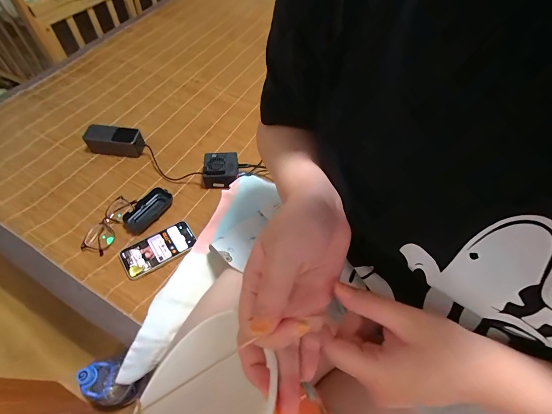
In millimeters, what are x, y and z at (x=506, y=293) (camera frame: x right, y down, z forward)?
(163, 62, 210)

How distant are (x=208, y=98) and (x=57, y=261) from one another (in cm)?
57.4

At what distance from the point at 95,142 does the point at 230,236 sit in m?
0.454

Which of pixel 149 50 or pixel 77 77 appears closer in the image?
pixel 77 77

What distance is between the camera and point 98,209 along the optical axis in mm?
587

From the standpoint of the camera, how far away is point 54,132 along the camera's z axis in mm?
730

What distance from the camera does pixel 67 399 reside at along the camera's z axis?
56.2 centimetres

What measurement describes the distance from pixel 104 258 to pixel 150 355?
0.235 meters

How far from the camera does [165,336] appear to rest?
0.414 m

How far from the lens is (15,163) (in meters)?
0.642

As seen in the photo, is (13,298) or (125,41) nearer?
(13,298)

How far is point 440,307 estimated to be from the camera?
0.266 m

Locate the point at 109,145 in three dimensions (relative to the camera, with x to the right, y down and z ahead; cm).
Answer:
(-40.5, -14.8, 66.0)

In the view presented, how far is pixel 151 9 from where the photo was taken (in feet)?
3.788

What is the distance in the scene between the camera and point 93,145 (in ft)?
2.167

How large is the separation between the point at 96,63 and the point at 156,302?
2.863ft

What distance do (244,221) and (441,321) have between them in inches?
13.80

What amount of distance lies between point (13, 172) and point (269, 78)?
70.1 centimetres

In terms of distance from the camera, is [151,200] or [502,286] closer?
[502,286]

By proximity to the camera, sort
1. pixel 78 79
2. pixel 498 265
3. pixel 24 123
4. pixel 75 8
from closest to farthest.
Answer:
pixel 498 265
pixel 24 123
pixel 78 79
pixel 75 8

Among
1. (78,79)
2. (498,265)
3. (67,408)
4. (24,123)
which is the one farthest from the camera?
(78,79)

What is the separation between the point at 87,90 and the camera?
840mm

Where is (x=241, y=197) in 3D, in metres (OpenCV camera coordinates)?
(-0.073, -0.018, 0.570)
